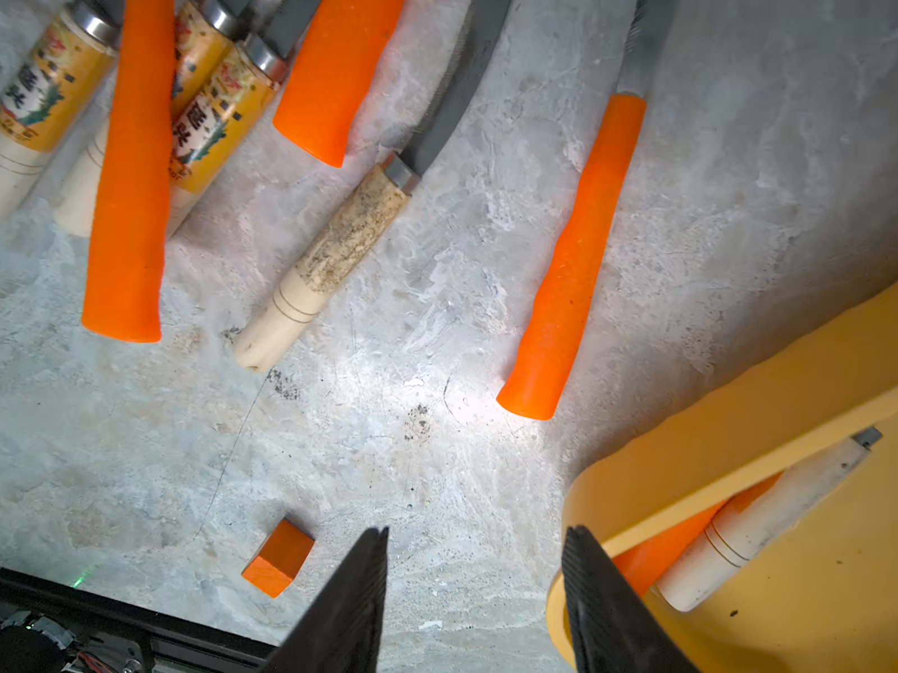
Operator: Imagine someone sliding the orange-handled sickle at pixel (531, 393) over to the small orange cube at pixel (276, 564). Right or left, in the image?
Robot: left
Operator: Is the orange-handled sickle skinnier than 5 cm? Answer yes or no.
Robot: yes
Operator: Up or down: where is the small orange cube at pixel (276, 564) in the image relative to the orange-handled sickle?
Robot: down
